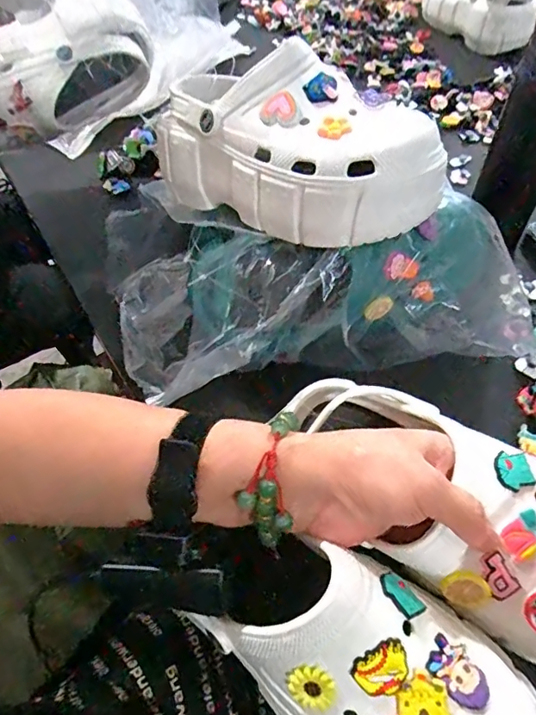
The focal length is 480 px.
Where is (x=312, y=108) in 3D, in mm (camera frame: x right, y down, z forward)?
(31, -172, 334)

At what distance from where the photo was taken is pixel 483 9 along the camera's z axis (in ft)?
2.536

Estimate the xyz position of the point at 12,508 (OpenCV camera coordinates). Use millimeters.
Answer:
(-147, 87, 278)

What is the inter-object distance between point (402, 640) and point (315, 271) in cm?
23.8

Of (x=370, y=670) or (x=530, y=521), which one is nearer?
(x=370, y=670)

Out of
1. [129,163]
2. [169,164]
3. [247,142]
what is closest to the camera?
[247,142]

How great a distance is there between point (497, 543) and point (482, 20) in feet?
2.811

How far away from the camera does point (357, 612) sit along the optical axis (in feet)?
0.785

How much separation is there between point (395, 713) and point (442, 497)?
0.107 meters

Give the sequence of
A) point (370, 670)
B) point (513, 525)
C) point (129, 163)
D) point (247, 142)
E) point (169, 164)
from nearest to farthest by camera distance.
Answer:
point (370, 670), point (513, 525), point (247, 142), point (169, 164), point (129, 163)

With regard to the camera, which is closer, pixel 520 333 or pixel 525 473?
pixel 525 473

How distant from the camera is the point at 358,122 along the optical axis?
1.078 ft

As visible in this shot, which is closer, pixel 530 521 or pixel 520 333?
pixel 530 521

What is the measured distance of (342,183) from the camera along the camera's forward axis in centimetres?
31.4

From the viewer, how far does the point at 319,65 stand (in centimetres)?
34.4

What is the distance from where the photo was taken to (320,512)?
0.258m

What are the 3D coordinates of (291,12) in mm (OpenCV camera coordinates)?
(44, -638, 895)

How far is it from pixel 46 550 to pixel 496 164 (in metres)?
0.500

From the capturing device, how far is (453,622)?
25.7cm

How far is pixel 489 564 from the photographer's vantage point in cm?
26.6

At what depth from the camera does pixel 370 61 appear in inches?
31.41

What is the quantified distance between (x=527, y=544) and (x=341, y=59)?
80.1 cm

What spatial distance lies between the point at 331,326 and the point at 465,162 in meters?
0.401
